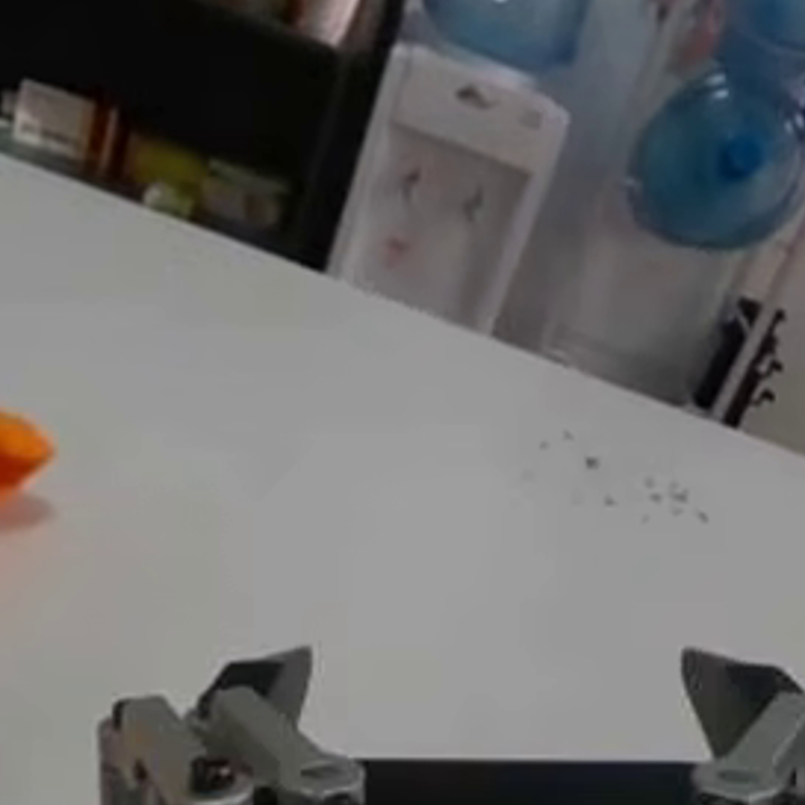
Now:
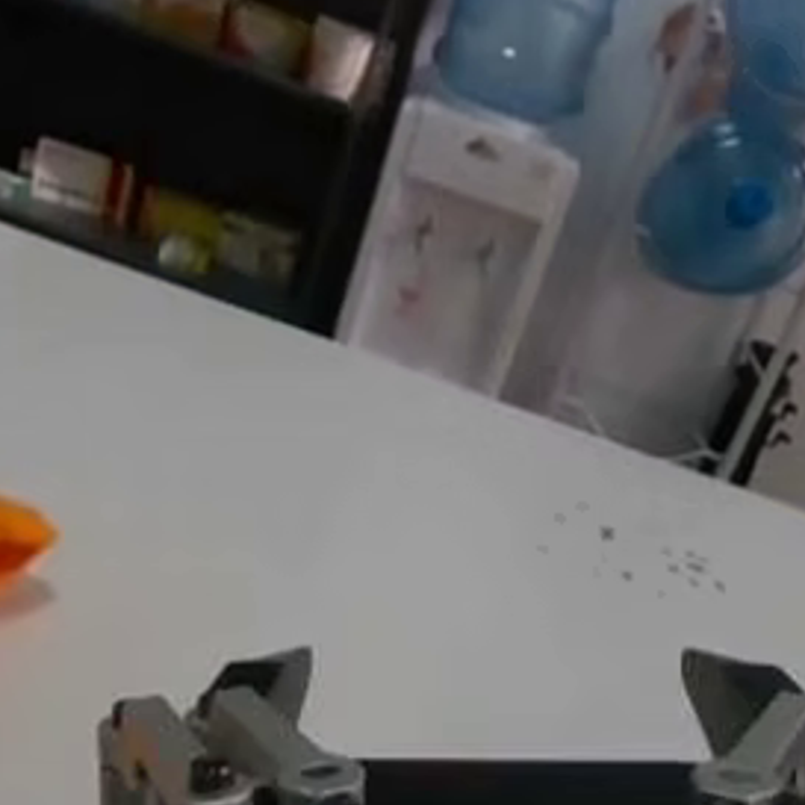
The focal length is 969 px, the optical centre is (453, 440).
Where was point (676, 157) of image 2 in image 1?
[667, 108]
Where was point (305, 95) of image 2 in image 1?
[292, 38]
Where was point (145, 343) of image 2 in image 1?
[134, 271]
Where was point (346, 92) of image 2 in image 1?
[335, 37]
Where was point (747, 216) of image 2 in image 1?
[738, 170]
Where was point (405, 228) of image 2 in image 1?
[394, 177]
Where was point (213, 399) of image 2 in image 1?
[203, 326]
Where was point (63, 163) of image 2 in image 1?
[45, 106]
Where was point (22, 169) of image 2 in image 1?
[3, 112]
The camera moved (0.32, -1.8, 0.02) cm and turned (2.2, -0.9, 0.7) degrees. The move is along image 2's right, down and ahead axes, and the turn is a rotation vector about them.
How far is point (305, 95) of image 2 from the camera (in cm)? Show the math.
Same point in image 1: (292, 38)
Lens distortion: small
Without the rotation = (292, 38) rotated by (-2.2, 0.9, -0.7) degrees = (305, 84)
Shift in y = 84 - 95 = -11 px
Pixels from centre = 84 - 440 = -356 px
Depth = (focal length * move down - pixels from centre * move ahead) / shift = (969 * (-1.8) - (-356) * 0.02) / (-11) = (-1744.2 - (-7.12)) / (-11) = -1737.08 / (-11) = 157.9 cm
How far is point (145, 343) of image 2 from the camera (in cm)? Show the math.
Same point in image 1: (134, 271)
Lens distortion: small
Without the rotation = (134, 271) rotated by (-2.2, 0.9, -0.7) degrees = (151, 314)
Shift in y = 314 - 343 = -29 px
Pixels from centre = 314 - 440 = -126 px
Depth = (focal length * move down - pixels from centre * move ahead) / shift = (969 * (-1.8) - (-126) * 0.02) / (-29) = (-1744.2 - (-2.52)) / (-29) = -1741.68 / (-29) = 60.1 cm
